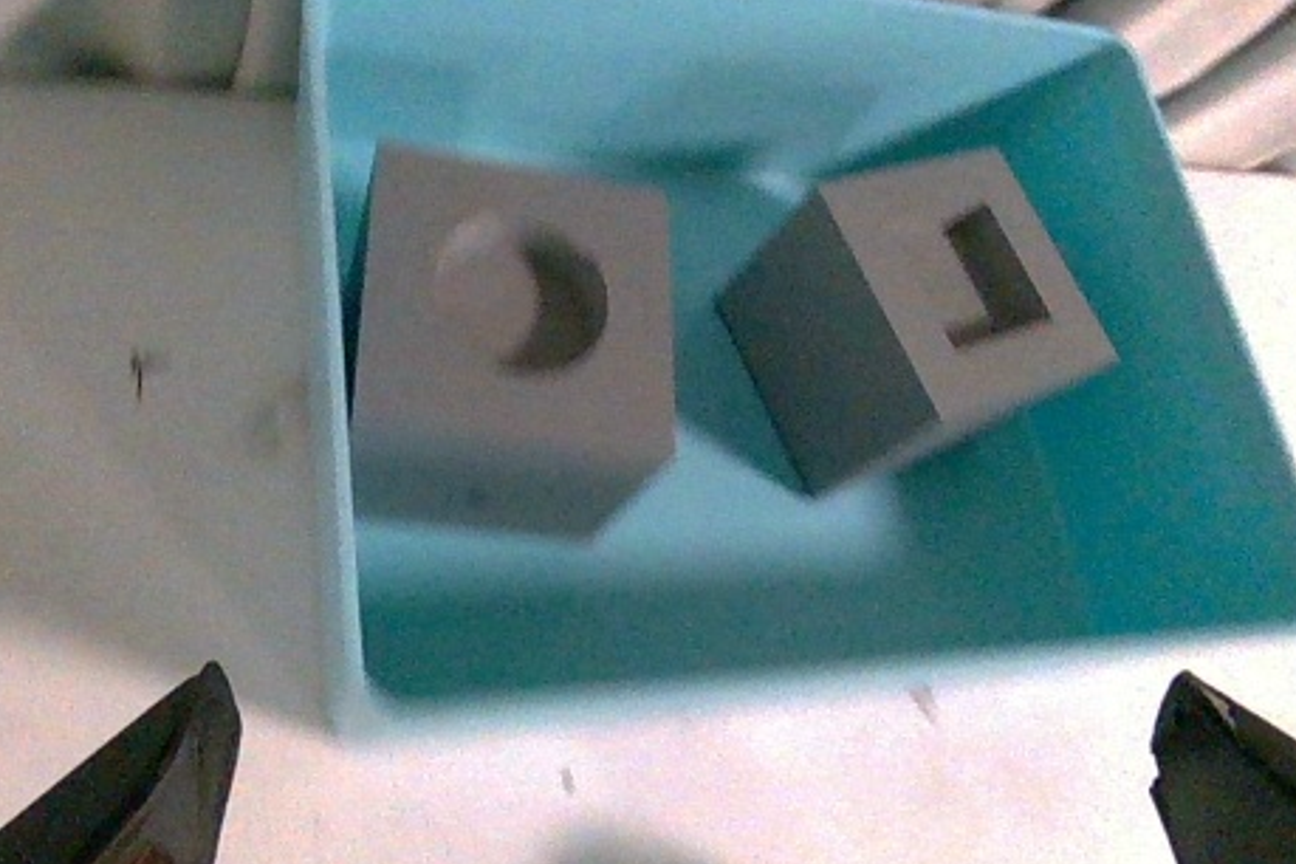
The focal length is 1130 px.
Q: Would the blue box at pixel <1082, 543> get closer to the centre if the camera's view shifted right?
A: yes
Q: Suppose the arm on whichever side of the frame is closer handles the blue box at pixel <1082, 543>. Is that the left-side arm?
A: no
